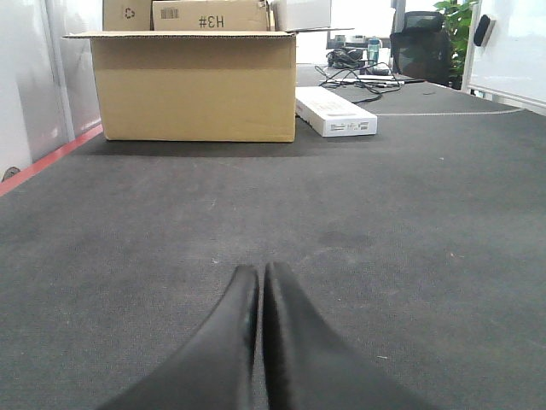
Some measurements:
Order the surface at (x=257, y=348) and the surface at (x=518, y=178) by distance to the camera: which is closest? The surface at (x=257, y=348)
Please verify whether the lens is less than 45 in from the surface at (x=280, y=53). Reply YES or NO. YES
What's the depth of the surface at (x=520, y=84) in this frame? 54 in
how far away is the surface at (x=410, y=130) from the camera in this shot 42 in
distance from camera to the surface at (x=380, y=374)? 3 in
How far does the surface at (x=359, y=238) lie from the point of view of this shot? 21 in
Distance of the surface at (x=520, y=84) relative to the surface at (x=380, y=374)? 63 in
